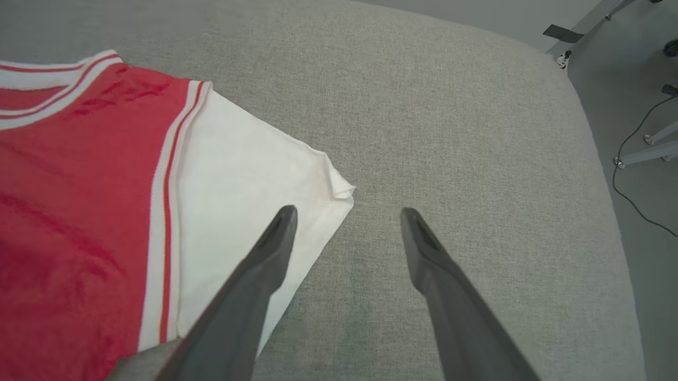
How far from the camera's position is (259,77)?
0.635 feet

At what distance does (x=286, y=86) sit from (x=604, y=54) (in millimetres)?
1330

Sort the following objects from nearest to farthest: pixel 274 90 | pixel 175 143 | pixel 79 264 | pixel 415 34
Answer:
pixel 79 264 < pixel 175 143 < pixel 274 90 < pixel 415 34

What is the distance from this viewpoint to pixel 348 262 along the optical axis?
162 mm

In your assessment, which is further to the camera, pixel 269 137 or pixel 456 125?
pixel 456 125

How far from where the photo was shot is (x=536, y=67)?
27.0 cm

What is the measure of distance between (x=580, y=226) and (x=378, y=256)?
0.181 m

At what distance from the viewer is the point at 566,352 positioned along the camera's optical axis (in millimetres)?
175

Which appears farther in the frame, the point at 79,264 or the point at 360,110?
the point at 360,110

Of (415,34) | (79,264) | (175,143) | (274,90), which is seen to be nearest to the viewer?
(79,264)

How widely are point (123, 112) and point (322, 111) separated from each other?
13.1cm

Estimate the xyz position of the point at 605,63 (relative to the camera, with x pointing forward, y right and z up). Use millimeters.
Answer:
(900, 974, 459)

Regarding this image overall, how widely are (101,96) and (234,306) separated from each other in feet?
0.606

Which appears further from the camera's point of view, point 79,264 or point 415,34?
point 415,34

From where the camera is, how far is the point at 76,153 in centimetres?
15.1

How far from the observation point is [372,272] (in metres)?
0.163

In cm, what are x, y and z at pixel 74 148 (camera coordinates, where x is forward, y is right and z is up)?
(15.1, -15.9, 2.4)

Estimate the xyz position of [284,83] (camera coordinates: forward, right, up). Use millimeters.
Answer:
(195, -40, 79)

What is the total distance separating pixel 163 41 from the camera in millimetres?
191

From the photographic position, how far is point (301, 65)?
0.670 ft

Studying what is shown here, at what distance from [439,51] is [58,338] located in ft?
1.073

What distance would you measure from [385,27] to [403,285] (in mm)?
224

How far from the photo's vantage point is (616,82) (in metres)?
0.864
